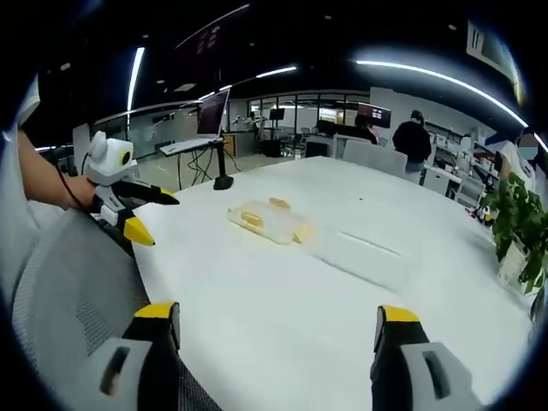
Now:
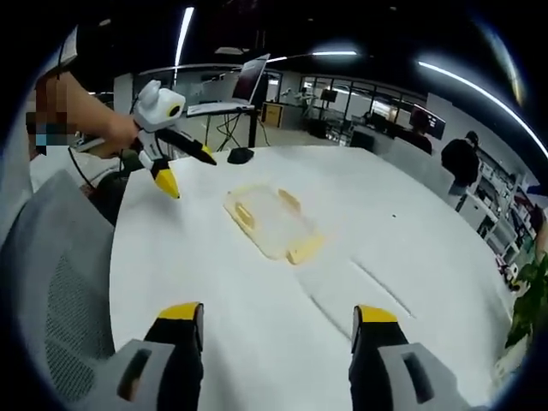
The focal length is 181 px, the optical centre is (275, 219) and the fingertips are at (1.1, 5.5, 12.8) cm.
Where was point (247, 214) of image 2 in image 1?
[255, 218]
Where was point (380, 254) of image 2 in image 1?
[361, 225]
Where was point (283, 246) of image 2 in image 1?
[289, 233]
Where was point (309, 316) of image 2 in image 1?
[327, 271]
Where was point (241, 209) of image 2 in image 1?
[249, 215]
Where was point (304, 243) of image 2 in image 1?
[302, 229]
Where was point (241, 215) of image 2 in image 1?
[250, 220]
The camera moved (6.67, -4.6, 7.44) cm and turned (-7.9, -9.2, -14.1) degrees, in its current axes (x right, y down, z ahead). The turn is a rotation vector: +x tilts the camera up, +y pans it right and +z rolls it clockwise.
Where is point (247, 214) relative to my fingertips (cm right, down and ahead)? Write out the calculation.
Match in image 1: (255, 218)
Lens distortion: small
Without the rotation = (255, 218) rotated by (7.9, 9.2, 14.1) degrees = (288, 192)
Shift in x = 288 - 247 = 41 px
Pixels from centre = 288 - 275 = 13 px
Depth = (focal length * move right - pixels from centre * move ahead) / shift = (181 * 6.67 - 13 * 7.44) / 41 = (1207.27 - 96.72) / 41 = 1110.55 / 41 = 27.1 cm
Right of the camera = (x - centre x) * depth / focal length = (247 - 275) * 27.1 / 181 = -4.2 cm
Down from the camera = (y - centre y) * depth / focal length = (214 - 219) * 27.1 / 181 = -0.7 cm
Offset = (right, down, depth) - fingertips = (-4.2, -0.7, 27.1) - (1.1, 5.5, 12.8) = (-5.3, -6.2, 14.3) cm
Between the fingers? no
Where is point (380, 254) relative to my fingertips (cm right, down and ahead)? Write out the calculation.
Match in image 1: (361, 225)
Lens distortion: too large to triangulate
Depth ≈ 28.1 cm
Right of the camera ≈ 18.9 cm
Down from the camera ≈ 6.4 cm
Offset = (right, down, depth) - fingertips = (18.9, 6.4, 28.1) - (1.1, 5.5, 12.8) = (17.8, 0.9, 15.3) cm
Between the fingers? no
